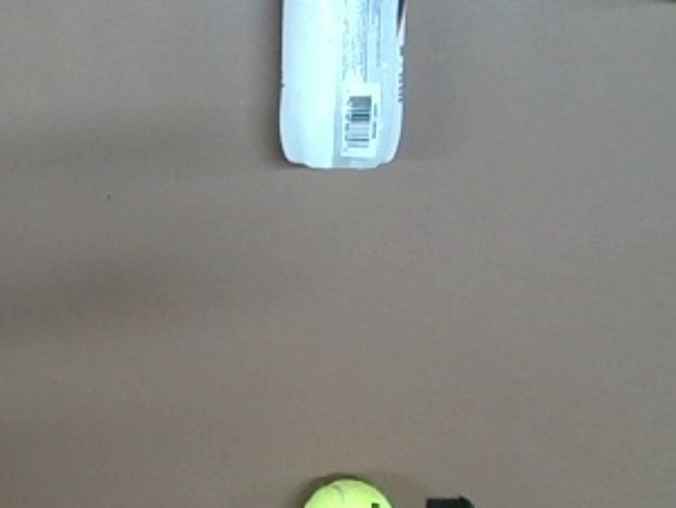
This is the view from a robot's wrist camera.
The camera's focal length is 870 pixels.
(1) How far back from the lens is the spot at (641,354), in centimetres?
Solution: The spot at (641,354) sits about 65.5 cm away.
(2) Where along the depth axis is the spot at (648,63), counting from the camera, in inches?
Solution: It's about 23.5 in away.
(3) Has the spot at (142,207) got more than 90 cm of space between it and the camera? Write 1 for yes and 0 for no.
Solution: 0
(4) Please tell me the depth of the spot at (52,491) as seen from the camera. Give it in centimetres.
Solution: Maybe 63.3 cm.
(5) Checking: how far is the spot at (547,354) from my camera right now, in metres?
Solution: Its depth is about 0.647 m.
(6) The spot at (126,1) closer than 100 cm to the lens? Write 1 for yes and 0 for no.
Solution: 1
